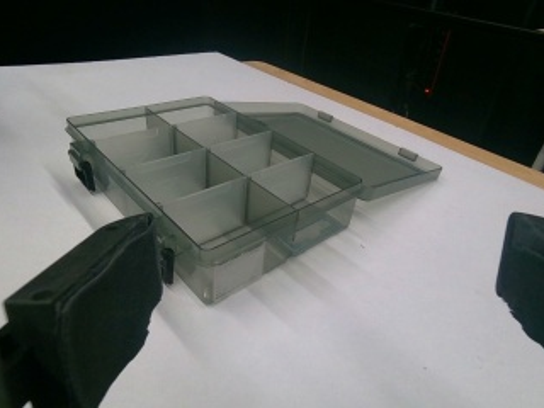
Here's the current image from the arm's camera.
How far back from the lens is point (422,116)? 180.5 centimetres
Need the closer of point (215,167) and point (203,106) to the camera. point (215,167)
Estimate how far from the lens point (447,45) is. 160.5 centimetres
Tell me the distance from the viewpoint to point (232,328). 19.5 centimetres
